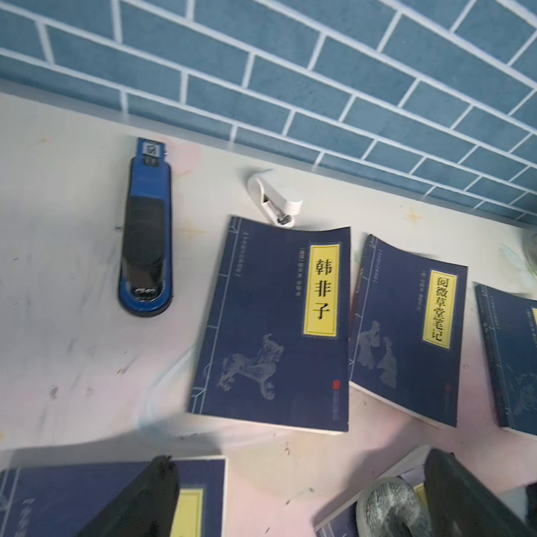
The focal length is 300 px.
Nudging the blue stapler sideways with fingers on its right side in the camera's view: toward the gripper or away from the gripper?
Away from the gripper

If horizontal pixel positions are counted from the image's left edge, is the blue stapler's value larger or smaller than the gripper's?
Smaller

